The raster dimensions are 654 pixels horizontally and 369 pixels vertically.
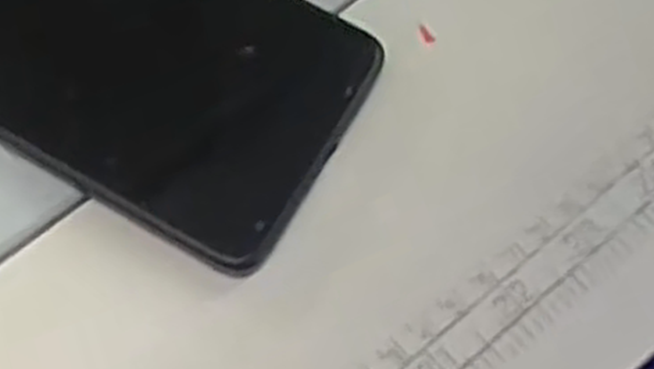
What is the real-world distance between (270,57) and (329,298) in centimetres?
6.6

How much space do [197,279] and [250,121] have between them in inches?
1.71

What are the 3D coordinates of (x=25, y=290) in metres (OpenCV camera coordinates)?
(-0.078, 0.028, 0.258)

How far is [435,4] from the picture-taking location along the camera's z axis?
0.969 ft

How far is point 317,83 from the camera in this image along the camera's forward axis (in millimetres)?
272

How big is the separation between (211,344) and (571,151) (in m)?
0.110

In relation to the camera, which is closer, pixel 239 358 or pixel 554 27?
pixel 239 358

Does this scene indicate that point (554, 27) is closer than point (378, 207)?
No

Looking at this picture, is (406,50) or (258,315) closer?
(258,315)

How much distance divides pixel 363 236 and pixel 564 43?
89 mm

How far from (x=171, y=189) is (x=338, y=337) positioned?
0.184ft

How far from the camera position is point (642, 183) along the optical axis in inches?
11.07

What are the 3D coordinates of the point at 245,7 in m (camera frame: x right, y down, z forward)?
(-0.023, -0.049, 0.280)

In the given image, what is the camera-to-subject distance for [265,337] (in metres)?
0.258

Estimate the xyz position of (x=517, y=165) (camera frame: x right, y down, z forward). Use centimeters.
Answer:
(5.1, -0.5, 28.3)

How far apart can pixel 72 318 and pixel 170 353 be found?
27mm

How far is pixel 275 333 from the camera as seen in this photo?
25.8cm

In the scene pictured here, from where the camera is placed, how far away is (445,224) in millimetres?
274

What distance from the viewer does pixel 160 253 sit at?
0.266m

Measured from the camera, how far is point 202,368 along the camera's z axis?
254 mm

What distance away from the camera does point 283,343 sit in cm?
25.7
